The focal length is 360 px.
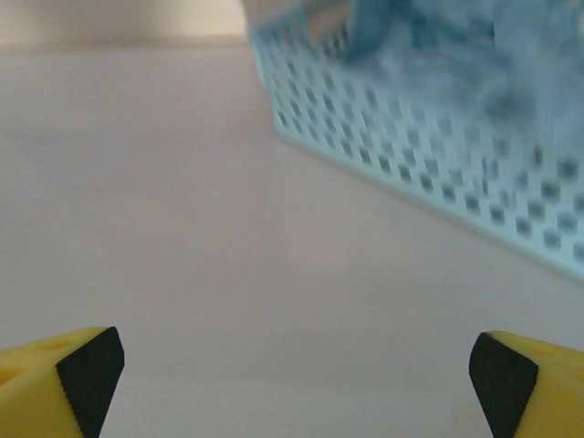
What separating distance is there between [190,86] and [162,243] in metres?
0.191

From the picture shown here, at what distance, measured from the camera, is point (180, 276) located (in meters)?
0.221

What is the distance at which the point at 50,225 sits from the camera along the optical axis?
254mm

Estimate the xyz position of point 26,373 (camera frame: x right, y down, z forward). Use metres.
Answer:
(-0.050, 0.029, 0.067)

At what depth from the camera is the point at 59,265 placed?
232 mm

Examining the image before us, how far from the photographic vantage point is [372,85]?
0.688 feet

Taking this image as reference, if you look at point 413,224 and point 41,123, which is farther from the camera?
point 41,123

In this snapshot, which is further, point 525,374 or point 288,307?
point 288,307

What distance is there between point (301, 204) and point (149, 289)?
0.369 ft

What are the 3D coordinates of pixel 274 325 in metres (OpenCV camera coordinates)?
(-0.009, 0.059, 0.198)

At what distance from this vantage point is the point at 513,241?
0.695ft

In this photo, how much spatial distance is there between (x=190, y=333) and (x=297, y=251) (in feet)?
0.260

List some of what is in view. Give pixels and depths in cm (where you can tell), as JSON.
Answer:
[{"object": "basket wall", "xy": [429, 146], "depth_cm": 21.1}, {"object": "t-shirts", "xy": [474, 55]}]

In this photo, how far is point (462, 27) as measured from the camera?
0.318 meters

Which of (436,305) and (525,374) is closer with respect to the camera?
(525,374)

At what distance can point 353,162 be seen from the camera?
0.873 feet

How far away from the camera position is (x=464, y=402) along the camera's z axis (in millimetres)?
168

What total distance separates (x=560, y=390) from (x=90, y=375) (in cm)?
9.7
